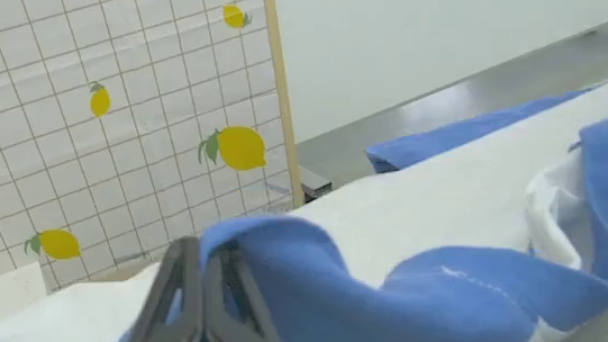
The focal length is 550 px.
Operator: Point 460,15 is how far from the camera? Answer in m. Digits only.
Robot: 1.330
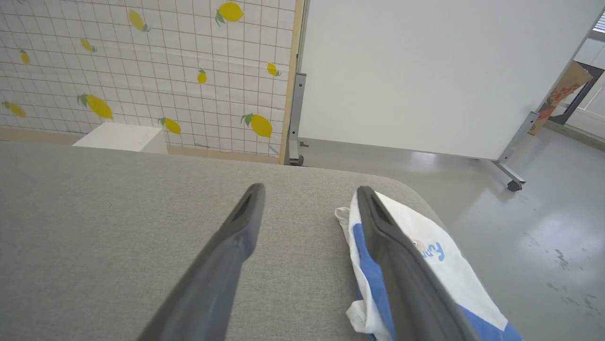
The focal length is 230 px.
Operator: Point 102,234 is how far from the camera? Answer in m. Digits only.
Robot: 0.262
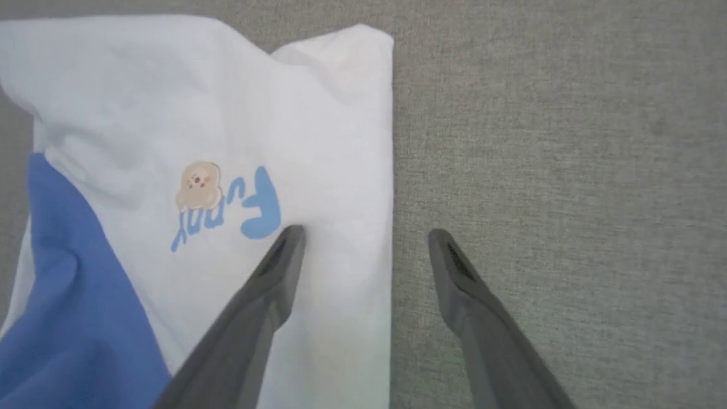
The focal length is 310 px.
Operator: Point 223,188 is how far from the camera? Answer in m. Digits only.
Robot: 0.121
